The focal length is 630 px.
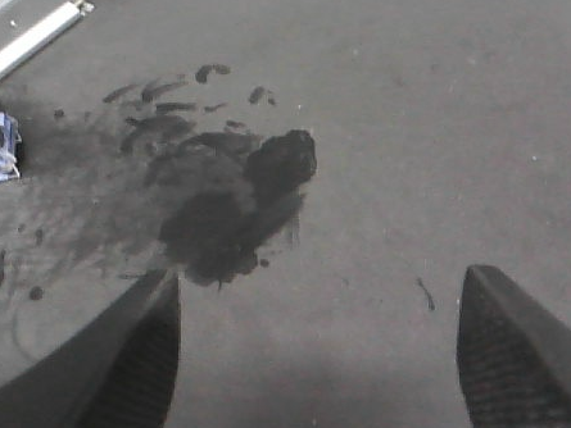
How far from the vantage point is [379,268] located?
0.311 metres

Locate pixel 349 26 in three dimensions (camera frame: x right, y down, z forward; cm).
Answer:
(4.3, -12.7, 41.9)

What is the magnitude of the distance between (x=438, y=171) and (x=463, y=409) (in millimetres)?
127

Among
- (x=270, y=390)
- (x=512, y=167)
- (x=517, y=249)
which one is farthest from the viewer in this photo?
(x=512, y=167)

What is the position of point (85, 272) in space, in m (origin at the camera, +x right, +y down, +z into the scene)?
(-0.097, 0.028, 0.319)

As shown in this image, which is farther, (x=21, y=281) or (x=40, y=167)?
(x=40, y=167)

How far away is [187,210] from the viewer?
337 mm

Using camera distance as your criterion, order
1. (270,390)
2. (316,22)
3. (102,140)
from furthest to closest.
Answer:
(316,22) → (102,140) → (270,390)

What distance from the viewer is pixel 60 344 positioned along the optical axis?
0.979ft

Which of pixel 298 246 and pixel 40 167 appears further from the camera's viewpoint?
pixel 40 167

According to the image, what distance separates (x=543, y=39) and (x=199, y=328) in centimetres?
28.5

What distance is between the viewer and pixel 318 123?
0.368m

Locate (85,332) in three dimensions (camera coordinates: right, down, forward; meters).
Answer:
(-0.028, 0.017, 0.095)

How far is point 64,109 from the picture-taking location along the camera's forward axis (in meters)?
0.385

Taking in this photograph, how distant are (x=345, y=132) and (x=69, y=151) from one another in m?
0.156

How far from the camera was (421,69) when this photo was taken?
390 millimetres

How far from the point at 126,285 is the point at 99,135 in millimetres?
103

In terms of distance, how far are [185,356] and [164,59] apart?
0.203 m

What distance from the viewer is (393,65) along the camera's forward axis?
0.393 m

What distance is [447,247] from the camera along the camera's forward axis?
0.315m

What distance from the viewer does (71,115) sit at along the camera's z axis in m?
0.381

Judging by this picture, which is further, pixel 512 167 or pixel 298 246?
pixel 512 167

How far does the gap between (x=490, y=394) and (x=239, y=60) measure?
330mm
